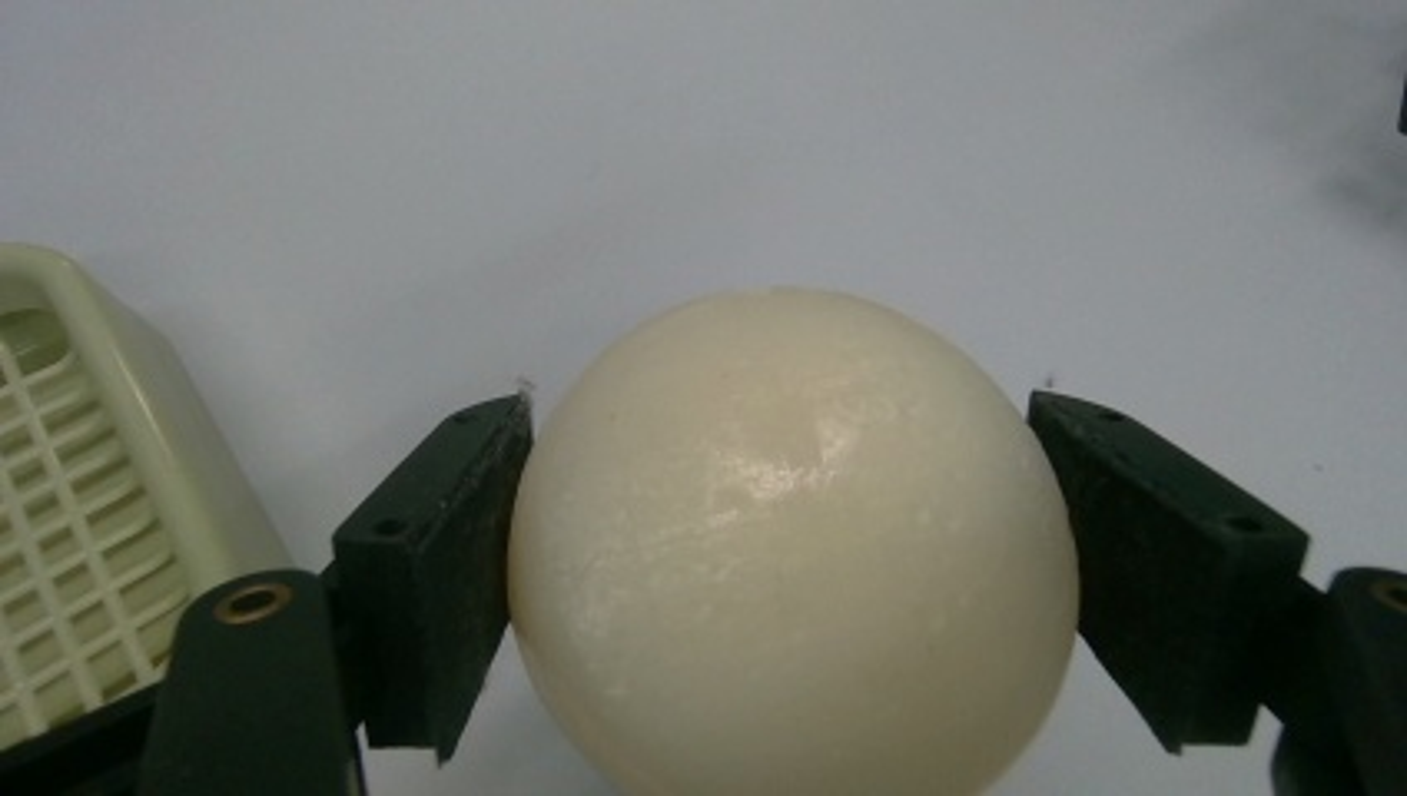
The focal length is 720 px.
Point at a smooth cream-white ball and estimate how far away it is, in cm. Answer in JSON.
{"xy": [794, 588], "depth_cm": 6.9}
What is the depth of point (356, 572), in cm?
6.5
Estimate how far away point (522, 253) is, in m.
0.210
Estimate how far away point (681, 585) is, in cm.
7.0
